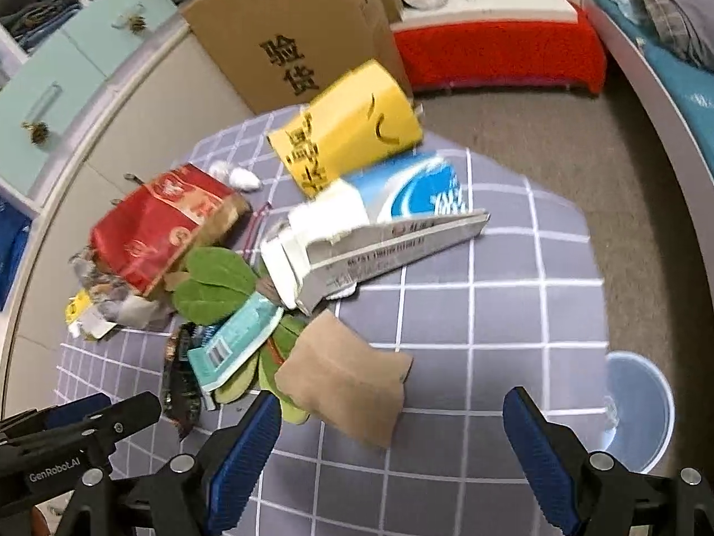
How far should the jaws open to grab the tan paper pouch seen at (349, 388)? A rough figure will do.
=> It measures about 6 centimetres.
Can you measure the tan paper pouch seen at (349, 388) to the bin seen at (637, 411)? A rough figure will do.
=> Estimated: 72 centimetres.
How far from the camera would you say the tan paper pouch seen at (349, 388) is? A rough figure will do.
=> Around 16 centimetres.
